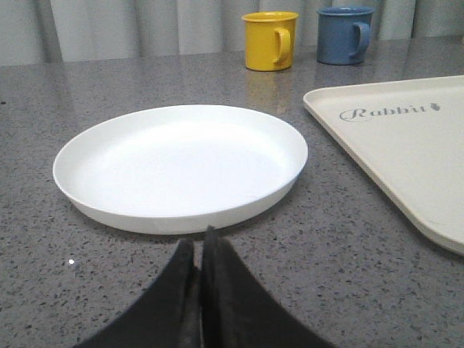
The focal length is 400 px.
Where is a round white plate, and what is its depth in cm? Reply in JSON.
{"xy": [182, 169], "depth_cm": 30.8}
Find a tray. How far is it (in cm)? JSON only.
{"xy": [400, 129], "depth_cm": 34.3}
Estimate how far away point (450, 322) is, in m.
0.17
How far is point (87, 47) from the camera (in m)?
0.67
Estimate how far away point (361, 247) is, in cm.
21.6
